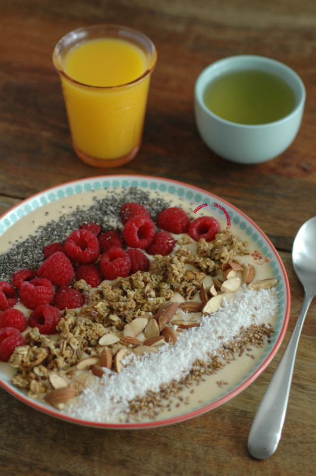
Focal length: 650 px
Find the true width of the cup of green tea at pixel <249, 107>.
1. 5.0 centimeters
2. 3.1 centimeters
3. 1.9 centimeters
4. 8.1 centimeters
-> 4
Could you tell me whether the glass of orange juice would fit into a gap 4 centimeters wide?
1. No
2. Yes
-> 1
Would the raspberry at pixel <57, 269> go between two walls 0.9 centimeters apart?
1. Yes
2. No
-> 2
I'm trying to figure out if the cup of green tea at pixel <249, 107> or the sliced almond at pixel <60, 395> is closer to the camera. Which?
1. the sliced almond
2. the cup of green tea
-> 1
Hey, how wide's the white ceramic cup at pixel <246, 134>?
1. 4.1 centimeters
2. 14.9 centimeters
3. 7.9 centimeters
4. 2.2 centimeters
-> 3
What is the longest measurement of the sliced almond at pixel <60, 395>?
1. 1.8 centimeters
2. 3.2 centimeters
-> 1
